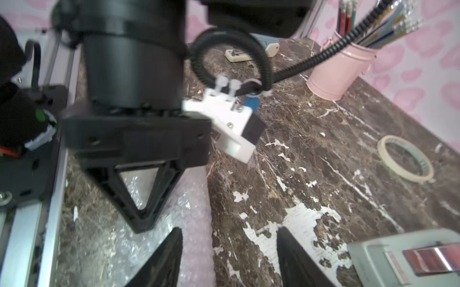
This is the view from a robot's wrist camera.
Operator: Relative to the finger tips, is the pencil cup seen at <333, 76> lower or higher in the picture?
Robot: higher
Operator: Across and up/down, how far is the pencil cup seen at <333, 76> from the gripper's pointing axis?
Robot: 22.6 centimeters right; 5.5 centimeters up
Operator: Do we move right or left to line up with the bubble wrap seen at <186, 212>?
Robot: left
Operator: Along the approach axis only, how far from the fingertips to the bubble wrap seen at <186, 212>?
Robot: 4.6 centimeters
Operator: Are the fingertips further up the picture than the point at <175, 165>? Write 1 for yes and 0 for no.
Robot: 0
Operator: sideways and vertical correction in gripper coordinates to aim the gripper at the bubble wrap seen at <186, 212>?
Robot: 4.1 centimeters left; 3.4 centimeters down
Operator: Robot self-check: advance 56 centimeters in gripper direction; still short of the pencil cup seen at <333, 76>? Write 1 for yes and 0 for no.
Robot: 0
